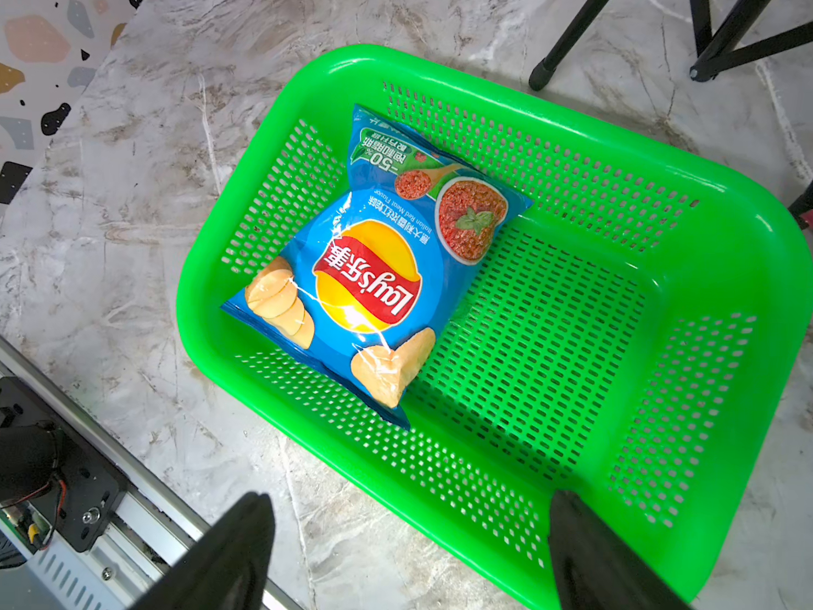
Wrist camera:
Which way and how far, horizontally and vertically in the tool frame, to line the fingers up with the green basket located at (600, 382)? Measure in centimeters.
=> It's 15.2 centimeters to the right and 10.1 centimeters down.
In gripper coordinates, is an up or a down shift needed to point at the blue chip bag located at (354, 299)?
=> It's down in the gripper's frame.
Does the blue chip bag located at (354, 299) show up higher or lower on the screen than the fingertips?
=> The blue chip bag located at (354, 299) is higher in the image.
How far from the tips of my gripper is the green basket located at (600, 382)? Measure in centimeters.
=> I'd put it at 25.5 centimeters.
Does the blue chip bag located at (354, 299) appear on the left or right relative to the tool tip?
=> Pretty sure it's left.
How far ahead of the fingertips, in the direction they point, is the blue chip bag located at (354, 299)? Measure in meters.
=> Approximately 0.175 meters.
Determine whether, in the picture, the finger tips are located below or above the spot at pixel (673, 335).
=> The finger tips appear below the spot at pixel (673, 335) in the picture.
